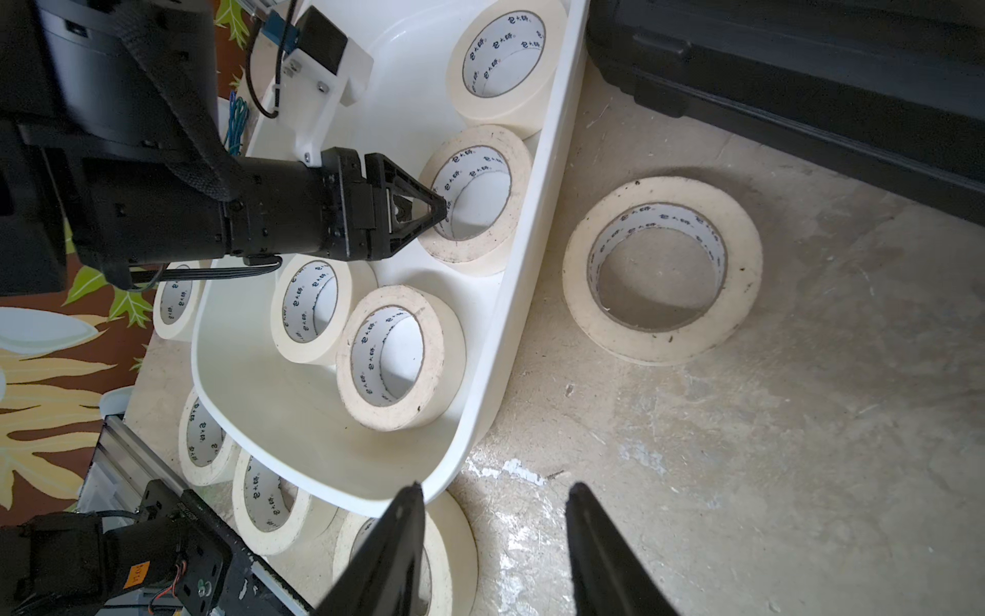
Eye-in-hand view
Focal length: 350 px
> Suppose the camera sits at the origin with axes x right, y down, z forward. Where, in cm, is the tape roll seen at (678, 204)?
(12.1, -6.2, 22.2)
